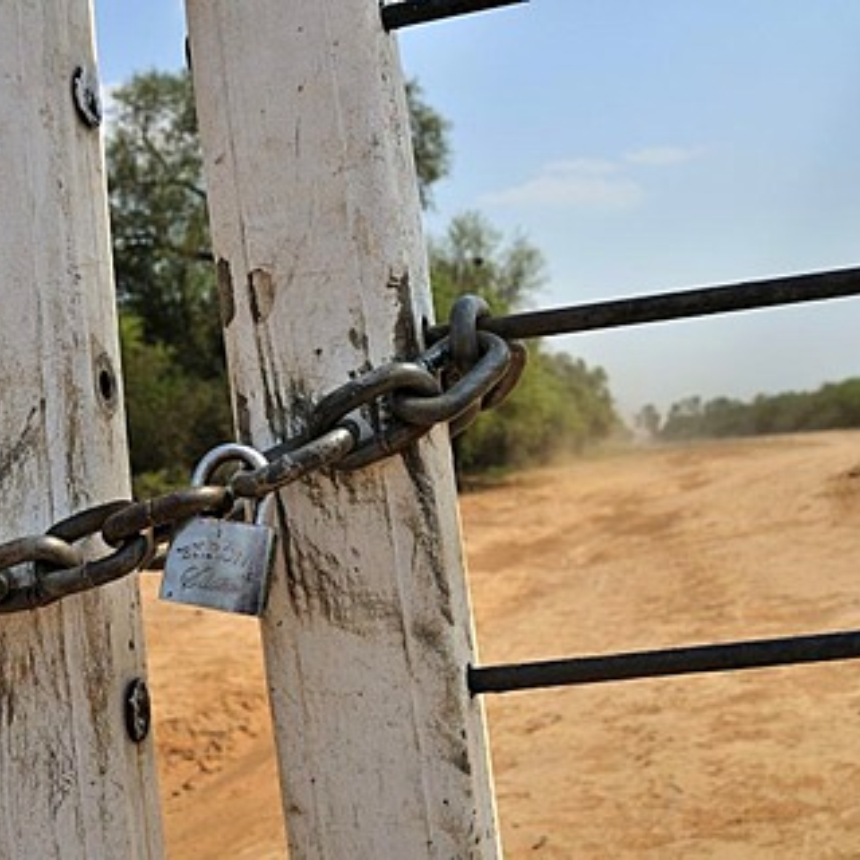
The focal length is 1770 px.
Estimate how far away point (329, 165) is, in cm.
85.9
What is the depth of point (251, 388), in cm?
86.5
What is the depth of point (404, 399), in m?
0.822
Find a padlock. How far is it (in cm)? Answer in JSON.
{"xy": [221, 549], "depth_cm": 83.6}
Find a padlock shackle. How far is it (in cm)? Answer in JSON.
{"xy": [227, 458], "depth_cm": 84.2}
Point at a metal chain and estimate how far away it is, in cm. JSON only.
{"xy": [151, 522], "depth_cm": 81.8}
